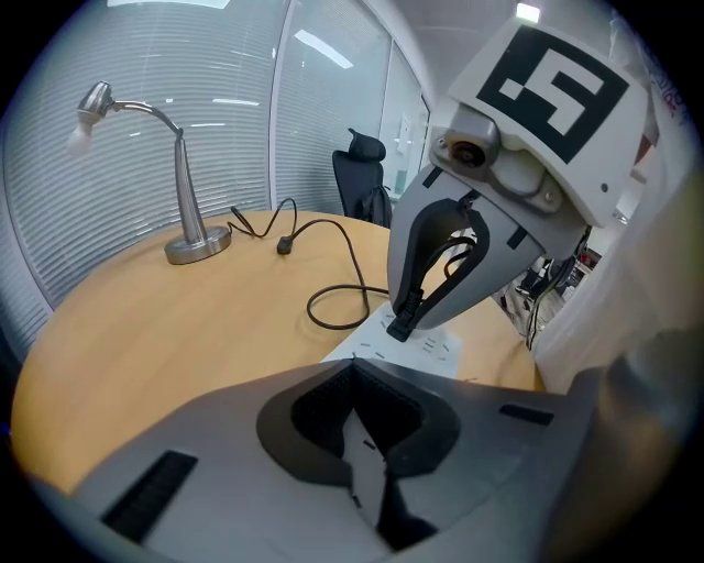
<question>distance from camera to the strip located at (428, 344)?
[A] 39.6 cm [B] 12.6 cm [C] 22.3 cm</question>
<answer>B</answer>
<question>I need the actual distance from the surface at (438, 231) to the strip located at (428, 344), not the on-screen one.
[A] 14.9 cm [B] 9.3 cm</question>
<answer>B</answer>
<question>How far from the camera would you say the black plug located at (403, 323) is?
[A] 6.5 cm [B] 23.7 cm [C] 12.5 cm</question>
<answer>C</answer>
